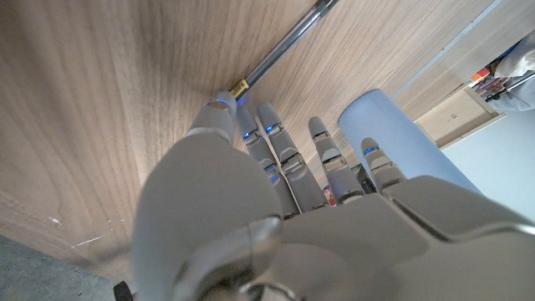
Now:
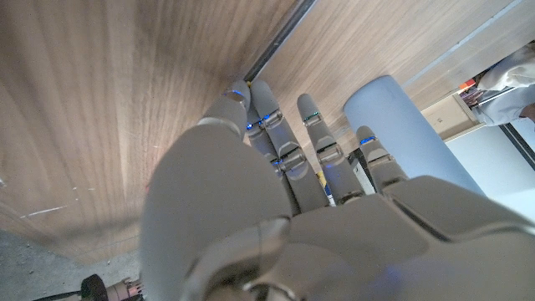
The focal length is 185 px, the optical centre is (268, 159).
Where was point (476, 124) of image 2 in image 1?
[494, 116]
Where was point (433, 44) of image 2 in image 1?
[415, 55]
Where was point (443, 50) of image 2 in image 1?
[429, 57]
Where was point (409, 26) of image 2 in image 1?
[382, 48]
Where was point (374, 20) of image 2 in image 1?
[345, 52]
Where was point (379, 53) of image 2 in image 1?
[359, 73]
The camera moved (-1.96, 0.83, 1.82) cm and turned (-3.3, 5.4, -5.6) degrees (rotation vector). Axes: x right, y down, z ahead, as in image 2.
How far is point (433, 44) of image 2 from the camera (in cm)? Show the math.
Same point in image 1: (415, 55)
Lens distortion: small, but non-square pixels can throw off triangulation
Depth by eye ≈ 18.8 cm
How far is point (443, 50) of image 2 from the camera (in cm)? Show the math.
Same point in image 1: (429, 57)
Lens distortion: small, but non-square pixels can throw off triangulation
Depth by eye ≈ 20.8 cm
